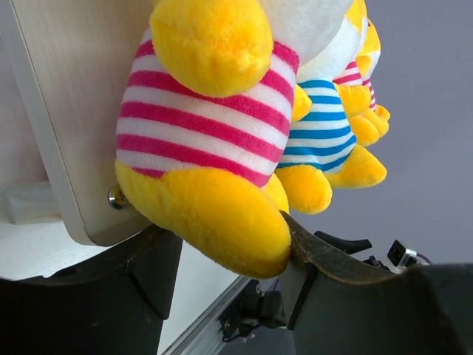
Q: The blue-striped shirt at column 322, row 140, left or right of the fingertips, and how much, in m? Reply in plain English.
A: To be in line with the blue-striped shirt at column 322, row 140, the fingertips should slide 0.065 m right.
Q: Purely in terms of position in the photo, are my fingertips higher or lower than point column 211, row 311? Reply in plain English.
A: In the photo, the fingertips appear higher than point column 211, row 311.
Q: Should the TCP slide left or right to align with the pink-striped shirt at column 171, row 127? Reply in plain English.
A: Relative to my fingers, the pink-striped shirt at column 171, row 127 is on my left.
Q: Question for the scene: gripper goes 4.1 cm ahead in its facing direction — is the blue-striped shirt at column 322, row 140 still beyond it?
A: yes
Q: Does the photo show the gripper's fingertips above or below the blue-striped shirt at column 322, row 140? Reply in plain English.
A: In the photo, the gripper's fingertips are below the blue-striped shirt at column 322, row 140.
